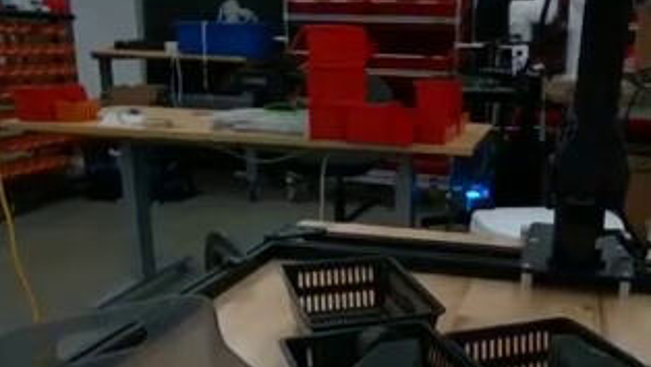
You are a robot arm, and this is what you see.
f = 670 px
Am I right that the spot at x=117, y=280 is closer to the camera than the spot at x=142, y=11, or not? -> Yes.
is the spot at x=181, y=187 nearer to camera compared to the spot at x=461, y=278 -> No.
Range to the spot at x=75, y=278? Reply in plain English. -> The camera sees the spot at x=75, y=278 at a depth of 3.26 m.
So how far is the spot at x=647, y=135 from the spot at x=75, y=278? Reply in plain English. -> Measured in 3D, the distance from the spot at x=647, y=135 to the spot at x=75, y=278 is 2.59 m.
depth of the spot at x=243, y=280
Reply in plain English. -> In camera coordinates, the spot at x=243, y=280 has a depth of 0.75 m.
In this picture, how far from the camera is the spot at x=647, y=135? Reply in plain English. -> From the lens, the spot at x=647, y=135 is about 2.52 m away.
